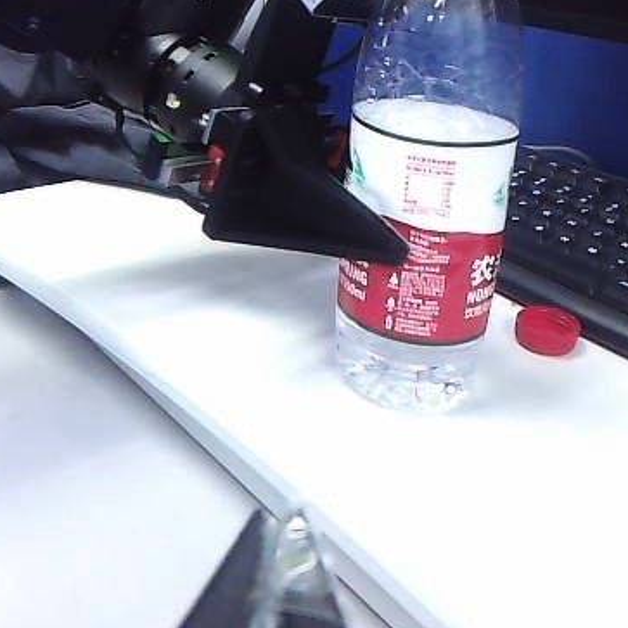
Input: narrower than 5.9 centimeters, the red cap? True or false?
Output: true
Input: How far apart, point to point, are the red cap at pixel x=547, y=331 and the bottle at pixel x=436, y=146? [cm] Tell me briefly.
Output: Best guess: 15.2 centimeters.
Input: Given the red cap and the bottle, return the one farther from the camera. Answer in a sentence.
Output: That's the red cap.
